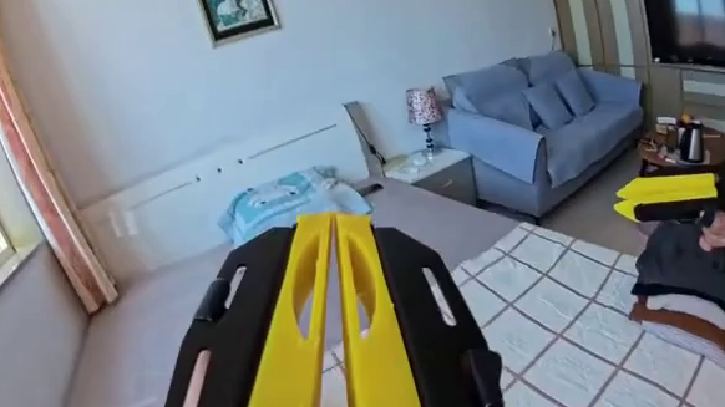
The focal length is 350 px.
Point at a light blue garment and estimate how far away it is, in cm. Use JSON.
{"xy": [314, 191], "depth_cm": 180.0}
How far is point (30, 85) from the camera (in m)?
1.39
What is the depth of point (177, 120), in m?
1.77
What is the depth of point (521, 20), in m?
2.55
